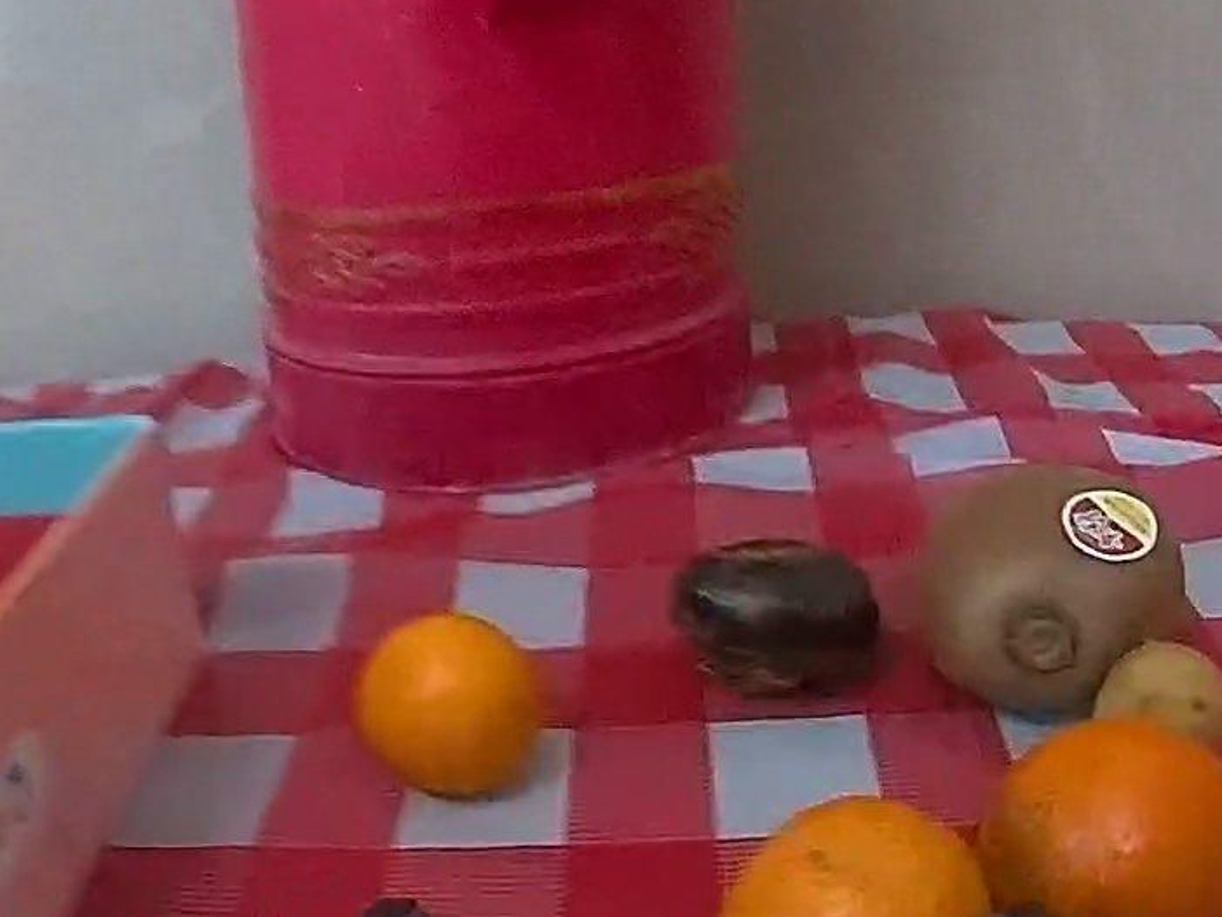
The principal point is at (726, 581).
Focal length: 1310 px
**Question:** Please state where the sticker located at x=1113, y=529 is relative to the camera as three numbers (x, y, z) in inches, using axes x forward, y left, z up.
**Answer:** [9.1, -2.9, 0.6]

